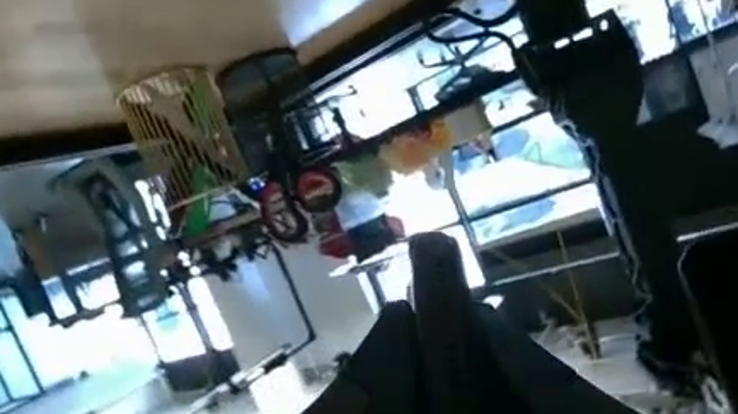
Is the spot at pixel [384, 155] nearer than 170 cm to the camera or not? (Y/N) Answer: N
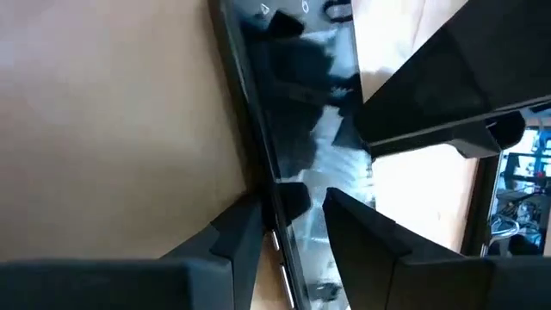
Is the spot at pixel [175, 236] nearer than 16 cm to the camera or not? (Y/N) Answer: Y
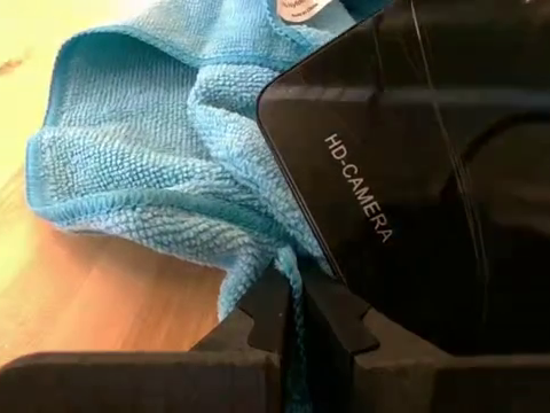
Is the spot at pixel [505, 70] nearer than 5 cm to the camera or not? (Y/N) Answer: N
